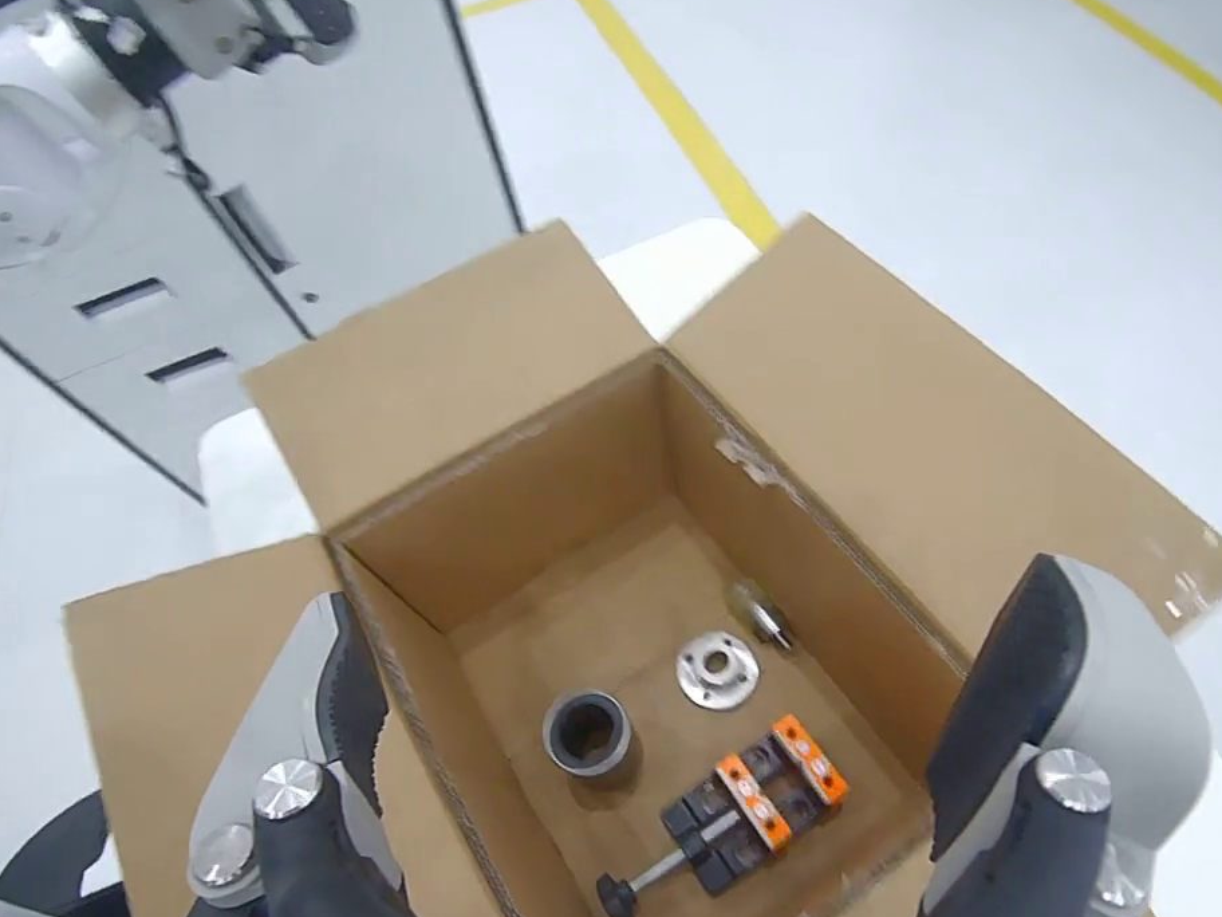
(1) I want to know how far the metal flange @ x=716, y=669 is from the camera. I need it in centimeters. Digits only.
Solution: 46.5
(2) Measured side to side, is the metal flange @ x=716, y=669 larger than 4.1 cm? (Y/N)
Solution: Y
